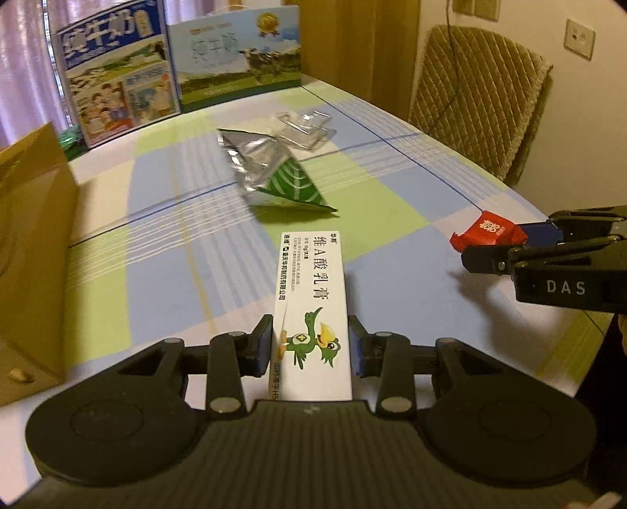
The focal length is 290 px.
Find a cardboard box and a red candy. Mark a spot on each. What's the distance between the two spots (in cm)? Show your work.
Cardboard box: pixel (310, 368), depth ≈ 12.5 cm
Red candy: pixel (490, 230), depth ≈ 17.8 cm
Gap in the image plane ≈ 14.4 cm
Depth gap = 17.8 - 12.5 = 5.3 cm
Straight-line distance = √(gap in the image plane² + depth gap²) = √(14.4² + 5.3²) = 15.3 cm
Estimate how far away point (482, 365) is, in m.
0.073
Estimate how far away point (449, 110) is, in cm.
74.4
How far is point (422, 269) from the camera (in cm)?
23.2
